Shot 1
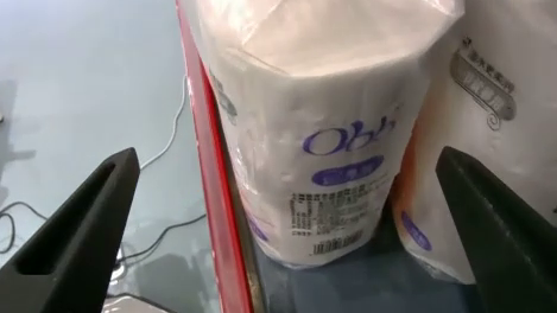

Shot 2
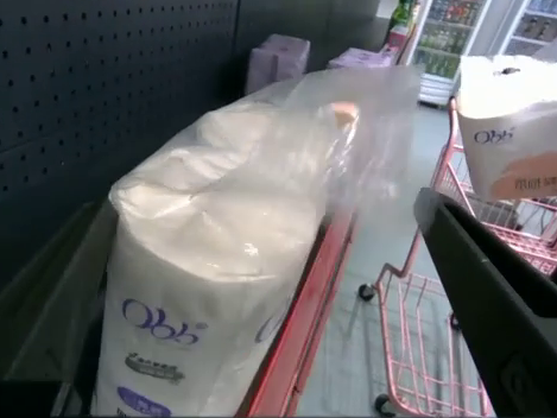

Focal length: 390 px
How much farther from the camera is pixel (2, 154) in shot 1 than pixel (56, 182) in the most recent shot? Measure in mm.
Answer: 911 mm.
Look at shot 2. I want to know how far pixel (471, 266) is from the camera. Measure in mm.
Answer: 102 mm.
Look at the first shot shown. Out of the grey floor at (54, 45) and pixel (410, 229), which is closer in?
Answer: Pixel (410, 229).
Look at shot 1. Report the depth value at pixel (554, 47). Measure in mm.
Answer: 97 mm.
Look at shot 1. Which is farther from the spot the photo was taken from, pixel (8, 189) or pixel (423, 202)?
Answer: Pixel (8, 189).
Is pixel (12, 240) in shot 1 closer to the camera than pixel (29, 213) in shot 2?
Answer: No.
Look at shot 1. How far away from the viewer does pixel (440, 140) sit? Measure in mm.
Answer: 152 mm.
